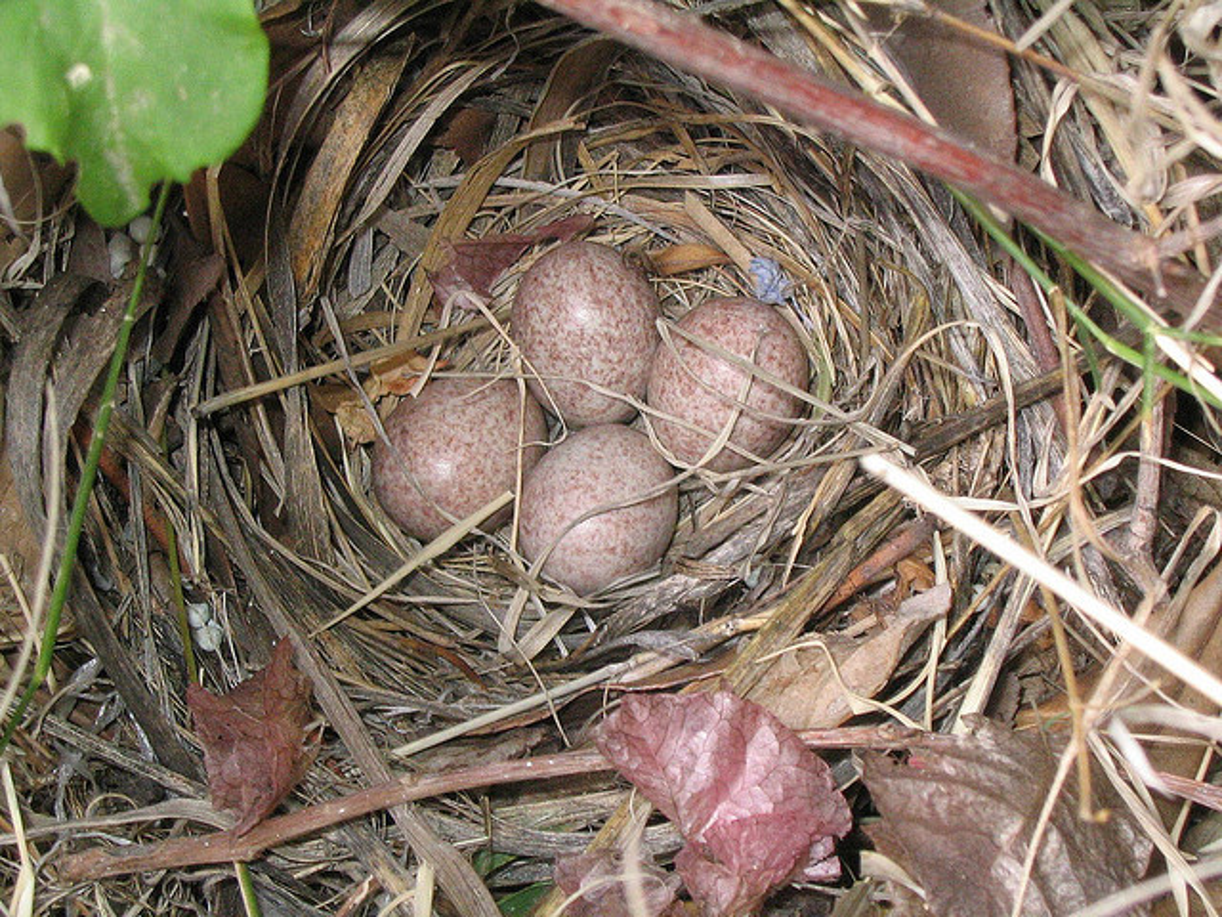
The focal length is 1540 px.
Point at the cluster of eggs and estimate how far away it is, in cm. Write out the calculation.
Position in the image: (594, 400)
Endpoints: (384, 503), (797, 335)
Size in pixels = √((797 - 384)² + (503 - 335)²) = 446 px
Real size ≈ 6.0 cm
Depth = focal length × real size / size in pixels = 1540 × 6.0 / 446 = 20.7 cm
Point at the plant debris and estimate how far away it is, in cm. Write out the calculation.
Position in the image: (254, 738)
Endpoints: (235, 831), (281, 640)
Size in pixels = √((281 - 235)² + (831 - 640)²) = 196 px
Real size ≈ 2.3 cm
Depth = focal length × real size / size in pixels = 1540 × 2.3 / 196 = 18.1 cm
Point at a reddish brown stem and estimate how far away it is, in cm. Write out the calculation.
Position in the image: (396, 793)
Endpoints: (60, 870), (938, 740)
Size in pixels = √((938 - 60)² + (870 - 740)²) = 888 px
Real size ≈ 10.1 cm
Depth = focal length × real size / size in pixels = 1540 × 10.1 / 888 = 17.5 cm
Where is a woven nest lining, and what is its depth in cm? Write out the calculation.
Position in the image: (694, 251)
Endpoints: (316, 623), (900, 170)
Size in pixels = √((900 - 316)² + (623 - 170)²) = 739 px
Real size ≈ 10.1 cm
Depth = focal length × real size / size in pixels = 1540 × 10.1 / 739 = 21.0 cm
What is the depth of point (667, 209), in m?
0.223
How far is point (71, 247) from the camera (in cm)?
18.3
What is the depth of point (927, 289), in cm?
18.9
